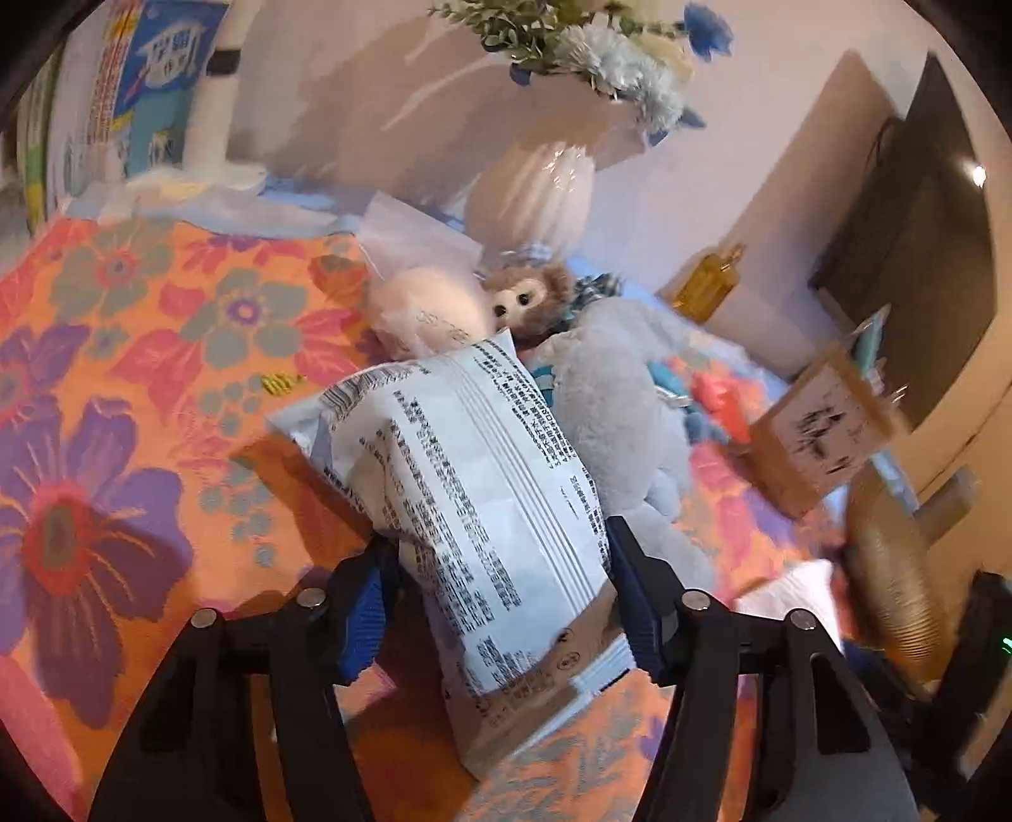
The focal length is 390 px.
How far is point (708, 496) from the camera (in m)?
0.214
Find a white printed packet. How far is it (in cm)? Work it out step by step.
Pixel: (451, 452)
Endpoints: (412, 575), (589, 475)
Size in the image = √((589 − 412)² + (575 − 475)²) = 203 px
True size ≈ 5.3 cm
Depth = focal length × true size ÷ size in the image = 390 × 5.3 ÷ 203 = 10.2 cm
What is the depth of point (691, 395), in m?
0.286
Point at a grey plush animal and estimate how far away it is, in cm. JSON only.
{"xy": [627, 435], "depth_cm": 13.3}
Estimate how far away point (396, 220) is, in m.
0.184
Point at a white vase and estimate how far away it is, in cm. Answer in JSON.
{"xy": [536, 195], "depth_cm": 23.2}
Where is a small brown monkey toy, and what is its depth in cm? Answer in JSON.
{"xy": [532, 298], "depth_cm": 20.3}
